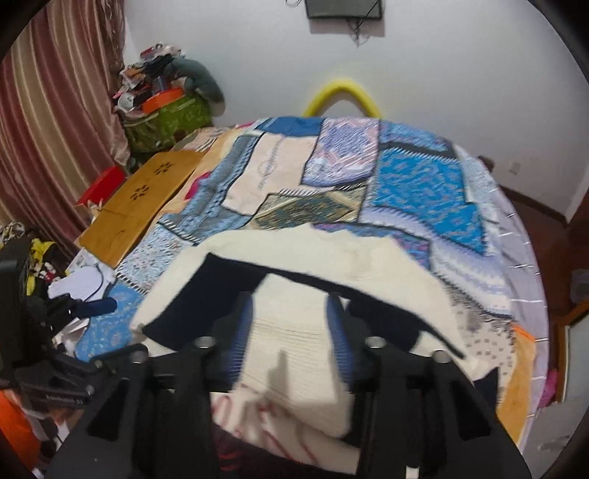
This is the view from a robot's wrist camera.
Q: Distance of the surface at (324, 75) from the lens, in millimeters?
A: Around 1054 mm.
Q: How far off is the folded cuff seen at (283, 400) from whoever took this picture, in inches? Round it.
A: Around 7 in.
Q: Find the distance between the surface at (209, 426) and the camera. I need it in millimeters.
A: Around 48 mm.
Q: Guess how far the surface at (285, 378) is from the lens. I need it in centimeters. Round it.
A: Around 18 cm.
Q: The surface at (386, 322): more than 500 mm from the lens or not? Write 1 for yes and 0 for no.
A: 0
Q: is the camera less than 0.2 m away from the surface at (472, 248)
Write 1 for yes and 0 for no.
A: 0
